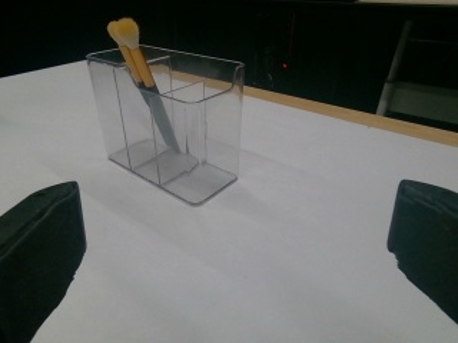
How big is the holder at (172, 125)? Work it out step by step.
Real span ~ 12.3 cm
Opposite edges: (159, 186), (166, 49)
Span in pixels = sqrt((166 - 159)**2 + (186 - 49)**2) = 137 px
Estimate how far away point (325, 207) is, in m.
0.25
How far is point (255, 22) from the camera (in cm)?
163.2
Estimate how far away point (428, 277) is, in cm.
7.4
